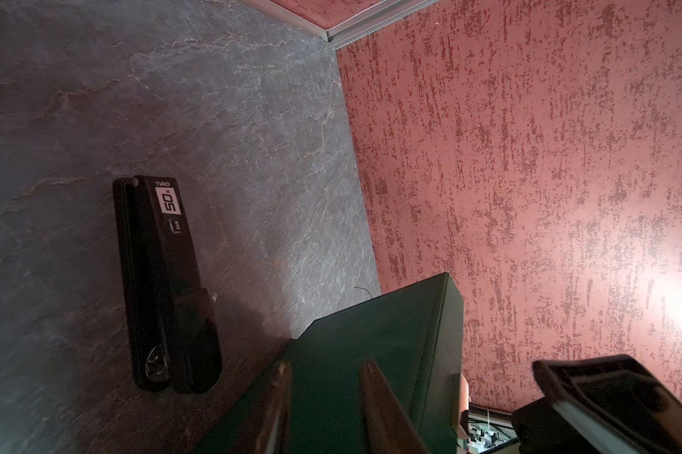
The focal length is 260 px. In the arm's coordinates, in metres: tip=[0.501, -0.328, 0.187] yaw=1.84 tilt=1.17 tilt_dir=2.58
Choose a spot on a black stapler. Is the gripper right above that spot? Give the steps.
Black stapler: pixel (172, 331)
Going straight down, the gripper lands at: (112, 331)
Offset right in the image ≈ 0.016 m
Offset up in the image ≈ 0.002 m
Image right, in the arm's axes = (cos(yaw), sin(yaw)) = (cos(1.84), sin(1.84)) = (-0.266, 0.964)
Image up, in the arm's axes = (-sin(yaw), cos(yaw)) = (-0.964, -0.266)
Move = offset right · image right + offset up · image up = 0.016 · (-0.266, 0.964) + 0.002 · (-0.964, -0.266) = (-0.006, 0.015) m
Target = tip + move = (0.501, -0.328) + (-0.006, 0.015) = (0.495, -0.313) m
Length of the move = √((-0.006)² + 0.015²) = 0.016 m
Lined up (within 0.02 m)? 0.016 < 0.02, so yes
